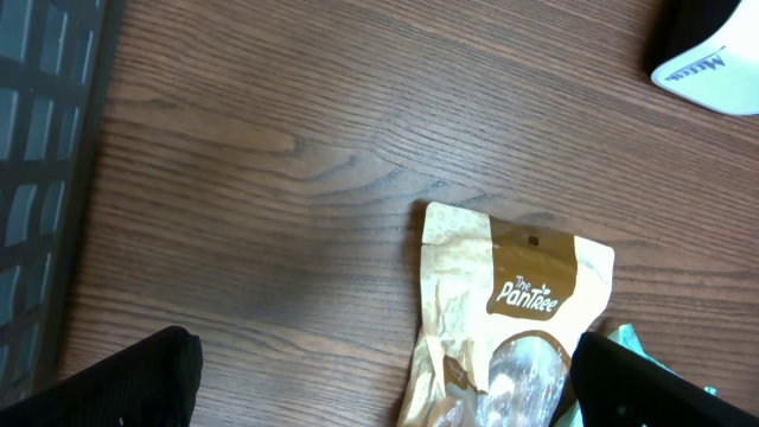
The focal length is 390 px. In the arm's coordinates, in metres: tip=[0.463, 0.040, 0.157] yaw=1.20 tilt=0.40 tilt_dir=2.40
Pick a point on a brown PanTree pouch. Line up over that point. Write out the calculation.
Brown PanTree pouch: pixel (517, 278)
Going straight down, the gripper lands at: (341, 243)
Gap right in the picture ≈ 0.106 m
Gap up in the picture ≈ -0.016 m
Picture right, in the arm's axes = (cos(yaw), sin(yaw)) = (cos(1.20), sin(1.20)) = (0.362, 0.932)
Picture up, in the arm's axes = (-sin(yaw), cos(yaw)) = (-0.932, 0.362)
Move = gap right · picture right + gap up · picture up = 0.106 · (0.362, 0.932) + (-0.016) · (-0.932, 0.362) = (0.053, 0.093) m
New position = tip + move = (0.463, 0.040) + (0.053, 0.093) = (0.516, 0.133) m
Length of the move = √(0.053² + 0.093²) = 0.107 m
Lined up to begin with (within 0.02 m)? 0.107 ≥ 0.02, so no
